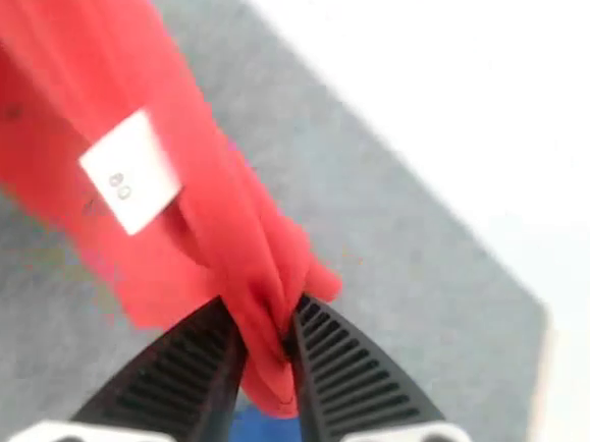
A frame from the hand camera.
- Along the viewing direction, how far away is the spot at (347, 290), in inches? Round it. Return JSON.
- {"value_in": 17}
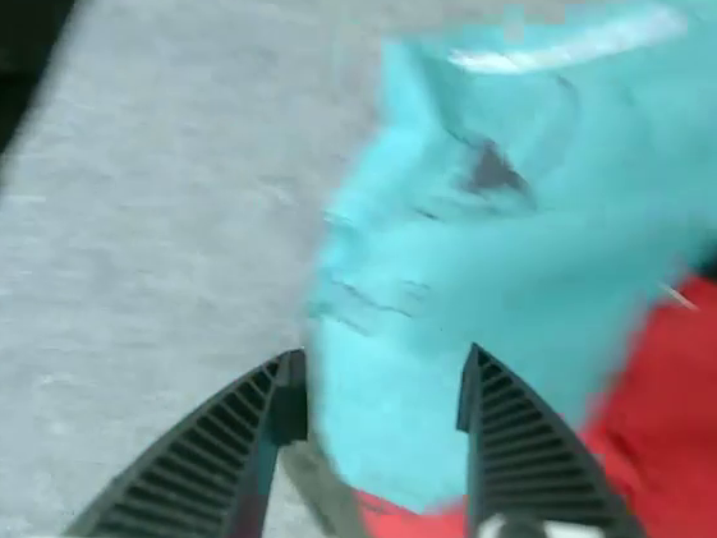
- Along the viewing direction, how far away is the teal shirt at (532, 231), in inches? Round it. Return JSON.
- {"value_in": 10}
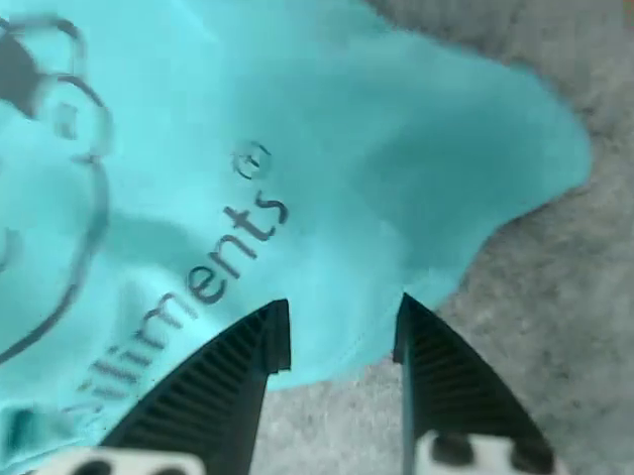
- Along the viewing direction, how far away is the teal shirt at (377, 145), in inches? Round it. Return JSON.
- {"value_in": 6}
